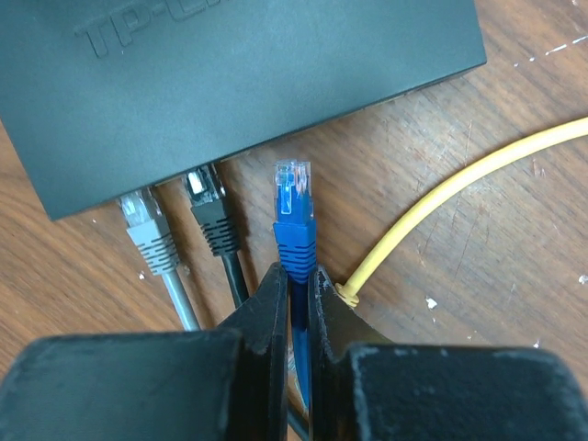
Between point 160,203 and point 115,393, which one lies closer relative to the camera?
point 115,393

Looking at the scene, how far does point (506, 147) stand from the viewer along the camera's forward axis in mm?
129

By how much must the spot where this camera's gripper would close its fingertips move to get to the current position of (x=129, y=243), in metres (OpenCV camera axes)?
(-0.075, -0.010, 0.011)

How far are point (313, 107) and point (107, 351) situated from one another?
0.096 metres

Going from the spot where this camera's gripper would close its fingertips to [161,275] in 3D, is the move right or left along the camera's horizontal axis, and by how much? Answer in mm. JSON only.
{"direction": "left", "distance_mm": 61}

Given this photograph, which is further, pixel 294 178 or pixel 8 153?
pixel 8 153

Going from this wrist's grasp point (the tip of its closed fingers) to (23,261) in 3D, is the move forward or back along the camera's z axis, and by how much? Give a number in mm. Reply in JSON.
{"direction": "forward", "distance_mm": 20}

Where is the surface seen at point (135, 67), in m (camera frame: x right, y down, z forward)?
(-0.054, -0.051, 0.116)

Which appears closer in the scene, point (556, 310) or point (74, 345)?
point (74, 345)

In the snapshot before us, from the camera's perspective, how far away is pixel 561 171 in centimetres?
13.1

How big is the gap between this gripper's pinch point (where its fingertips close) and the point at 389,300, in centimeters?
4.1

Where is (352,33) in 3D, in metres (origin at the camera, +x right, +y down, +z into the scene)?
(0.015, -0.057, 0.106)

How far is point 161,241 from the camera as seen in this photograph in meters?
0.142

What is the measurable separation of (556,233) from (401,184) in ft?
0.203

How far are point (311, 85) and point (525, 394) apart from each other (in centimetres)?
10.0

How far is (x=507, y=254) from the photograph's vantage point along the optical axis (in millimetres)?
141

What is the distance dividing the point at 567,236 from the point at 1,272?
0.250 meters

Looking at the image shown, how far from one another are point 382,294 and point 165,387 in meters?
0.129

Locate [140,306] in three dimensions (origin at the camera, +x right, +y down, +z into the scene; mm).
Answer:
(-75, 37, 167)

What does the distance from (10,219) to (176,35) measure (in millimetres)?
123

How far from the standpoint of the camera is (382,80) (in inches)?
4.26

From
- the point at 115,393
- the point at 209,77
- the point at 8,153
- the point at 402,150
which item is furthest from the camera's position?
the point at 8,153

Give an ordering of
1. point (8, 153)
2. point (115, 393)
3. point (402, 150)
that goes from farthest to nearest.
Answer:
point (8, 153), point (402, 150), point (115, 393)

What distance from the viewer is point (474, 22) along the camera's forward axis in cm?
10.1

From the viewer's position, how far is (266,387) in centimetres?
5.0

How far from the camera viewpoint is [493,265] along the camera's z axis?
0.142 meters

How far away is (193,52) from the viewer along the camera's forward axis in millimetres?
113
